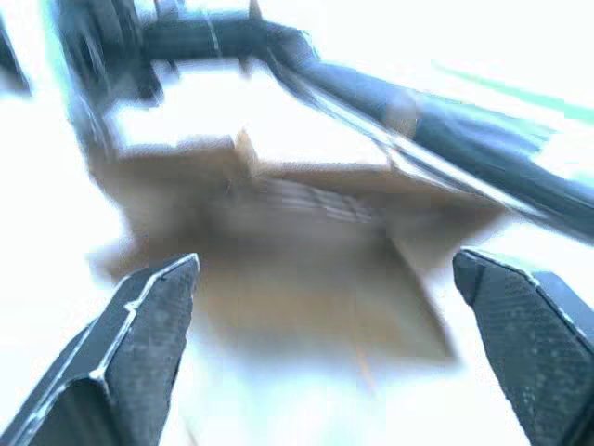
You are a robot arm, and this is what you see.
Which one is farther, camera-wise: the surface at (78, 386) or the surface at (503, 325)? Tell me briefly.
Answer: It would be the surface at (503, 325).
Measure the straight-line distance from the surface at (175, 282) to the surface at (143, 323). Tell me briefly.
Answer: It's about 1.8 centimetres.
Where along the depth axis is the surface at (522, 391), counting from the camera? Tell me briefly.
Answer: Depth: 7.3 centimetres.
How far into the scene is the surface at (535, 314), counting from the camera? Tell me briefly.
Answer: I'd estimate 7.0 centimetres.
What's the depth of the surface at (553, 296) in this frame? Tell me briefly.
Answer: Roughly 6.7 centimetres from the viewpoint.
